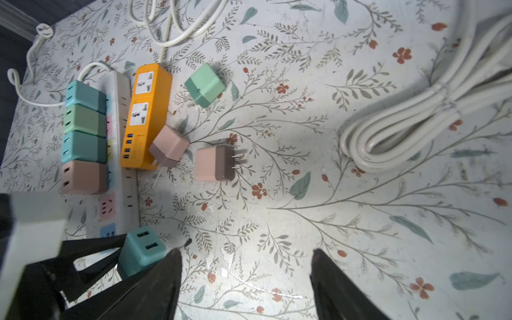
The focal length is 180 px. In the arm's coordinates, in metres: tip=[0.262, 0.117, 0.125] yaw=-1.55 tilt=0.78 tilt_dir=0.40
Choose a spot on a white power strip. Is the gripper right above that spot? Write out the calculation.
White power strip: at (123, 91)
Spot straight below the gripper: (285, 231)
Gap right in the picture ~ -0.283 m
Gap up in the picture ~ 0.216 m
Picture right, in the arm's axes = (cos(yaw), sin(yaw)) = (cos(-1.55), sin(-1.55)) = (0.021, -1.000)
Picture up, in the arm's axes = (-sin(yaw), cos(yaw)) = (1.000, 0.021)
Move = gap right * picture right + gap up * picture up = -0.283 * (0.021, -1.000) + 0.216 * (1.000, 0.021) = (0.210, 0.288) m
Target = tip + move = (0.262, 0.117) + (0.210, 0.288) = (0.472, 0.405) m
Distance to move = sqrt(0.210**2 + 0.288**2) = 0.356 m
Lined up (within 0.02 m)? 0.356 >= 0.02, so no
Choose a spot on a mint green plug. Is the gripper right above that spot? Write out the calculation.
Mint green plug: at (204, 84)
Spot straight below the gripper: (285, 231)
Gap right in the picture ~ -0.098 m
Gap up in the picture ~ 0.179 m
Picture right, in the arm's axes = (cos(yaw), sin(yaw)) = (cos(-1.55), sin(-1.55)) = (0.021, -1.000)
Picture up, in the arm's axes = (-sin(yaw), cos(yaw)) = (1.000, 0.021)
Move = gap right * picture right + gap up * picture up = -0.098 * (0.021, -1.000) + 0.179 * (1.000, 0.021) = (0.177, 0.102) m
Target = tip + move = (0.262, 0.117) + (0.177, 0.102) = (0.439, 0.219) m
Distance to move = sqrt(0.177**2 + 0.102**2) = 0.204 m
Lined up (within 0.02 m)? 0.204 >= 0.02, so no
